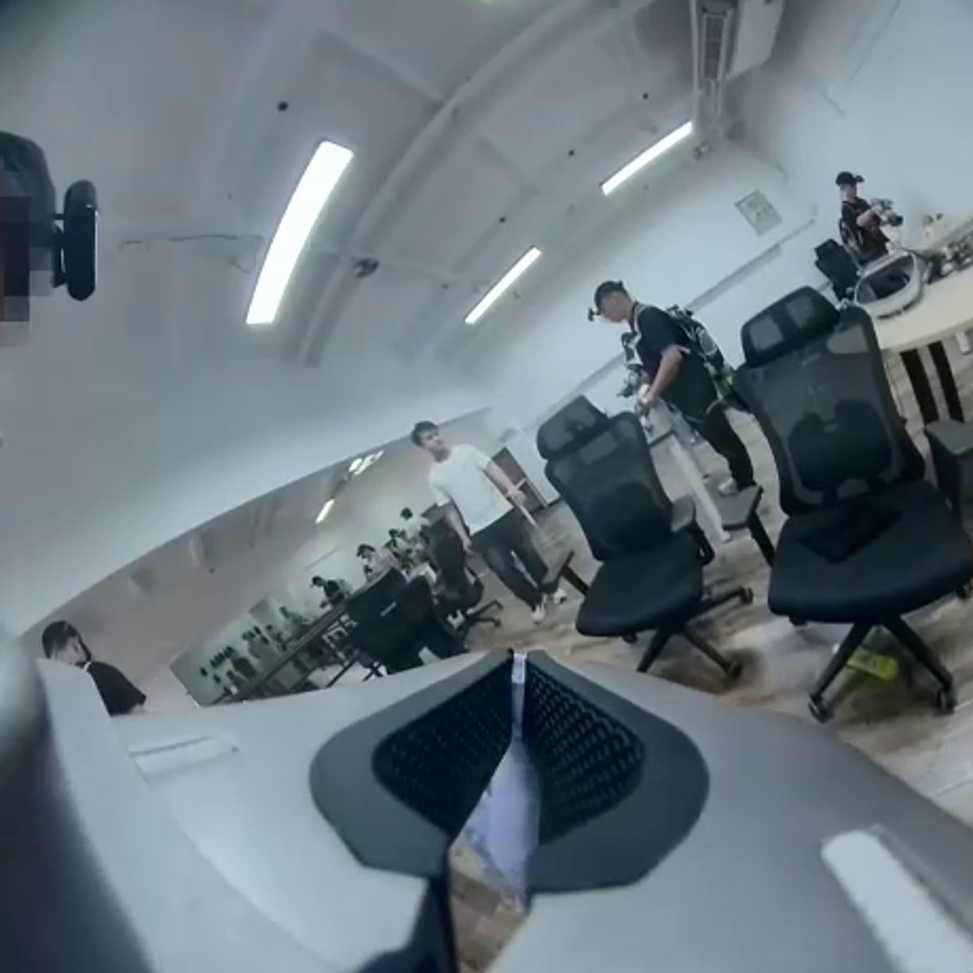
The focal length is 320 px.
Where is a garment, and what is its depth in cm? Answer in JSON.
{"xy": [457, 481], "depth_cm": 231.4}
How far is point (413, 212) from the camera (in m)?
2.186
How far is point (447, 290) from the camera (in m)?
3.525
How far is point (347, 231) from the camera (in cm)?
198.5
